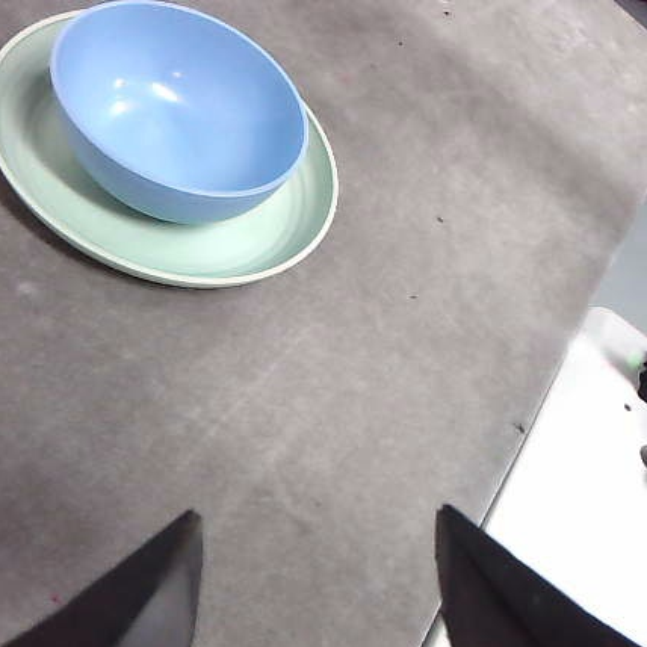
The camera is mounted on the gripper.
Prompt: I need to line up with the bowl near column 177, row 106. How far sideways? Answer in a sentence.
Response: In the left-right direction, the bowl near column 177, row 106 is displaced from the claw by 89 mm to the left.

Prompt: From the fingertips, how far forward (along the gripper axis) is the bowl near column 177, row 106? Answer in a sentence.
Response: Projected onto the approach axis, the distance from the fingertips to the bowl near column 177, row 106 comes to 347 mm.

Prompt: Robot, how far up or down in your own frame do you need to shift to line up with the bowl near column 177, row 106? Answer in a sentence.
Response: The vertical component of the bowl near column 177, row 106's offset from the gripper axis, in the wrist image, is 71 mm up.

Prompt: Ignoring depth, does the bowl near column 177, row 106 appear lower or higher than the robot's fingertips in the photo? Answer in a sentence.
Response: In the photo, the bowl near column 177, row 106 appears higher than the robot's fingertips.

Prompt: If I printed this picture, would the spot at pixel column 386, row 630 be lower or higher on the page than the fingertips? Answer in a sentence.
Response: The spot at pixel column 386, row 630 is lower in the picture.

